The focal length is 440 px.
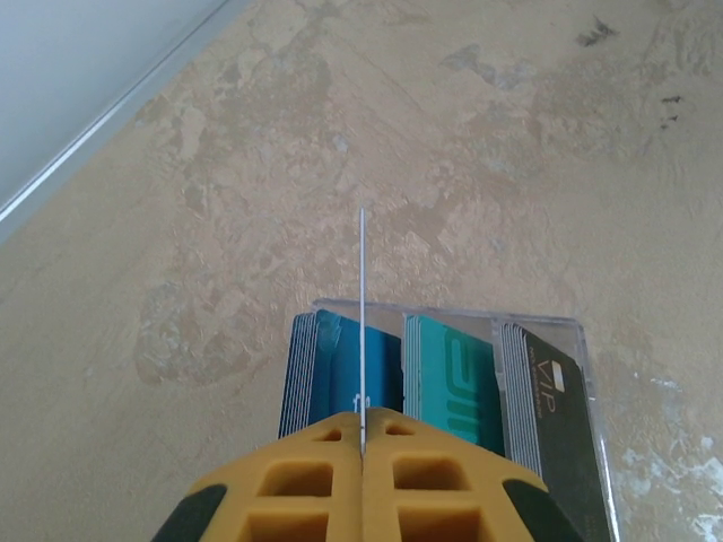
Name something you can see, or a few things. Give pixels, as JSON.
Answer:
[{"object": "clear tray", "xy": [452, 313]}]

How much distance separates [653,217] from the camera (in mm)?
234

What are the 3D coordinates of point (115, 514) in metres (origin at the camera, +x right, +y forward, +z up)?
(-0.107, 0.193, -0.109)

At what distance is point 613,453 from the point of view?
18.3cm

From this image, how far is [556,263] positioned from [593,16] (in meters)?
0.212

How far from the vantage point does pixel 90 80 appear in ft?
1.255

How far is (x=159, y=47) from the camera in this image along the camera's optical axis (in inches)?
16.83

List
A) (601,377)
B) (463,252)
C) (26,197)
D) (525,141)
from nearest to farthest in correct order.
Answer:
(601,377) → (463,252) → (525,141) → (26,197)

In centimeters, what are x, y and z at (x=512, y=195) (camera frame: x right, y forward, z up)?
(8.8, 25.0, 4.1)

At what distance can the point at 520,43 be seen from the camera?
12.23 inches

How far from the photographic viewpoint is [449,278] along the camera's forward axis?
9.06 inches

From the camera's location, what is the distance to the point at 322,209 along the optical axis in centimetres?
26.0

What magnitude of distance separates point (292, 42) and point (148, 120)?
124 mm

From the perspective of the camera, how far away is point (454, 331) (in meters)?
0.168

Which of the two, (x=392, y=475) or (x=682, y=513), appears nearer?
(x=392, y=475)

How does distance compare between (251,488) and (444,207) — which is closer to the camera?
(251,488)

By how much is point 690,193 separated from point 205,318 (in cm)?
27.2

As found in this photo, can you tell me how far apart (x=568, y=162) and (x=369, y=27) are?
18.7 cm
